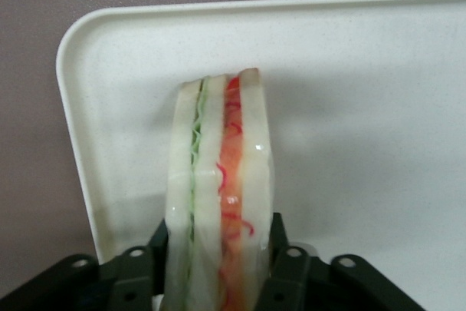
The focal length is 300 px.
Could you tell me the side and height adjustment to line the gripper up with the tray at (377,81)? Roughly is fine. Answer: 4 inches right, 3 inches up
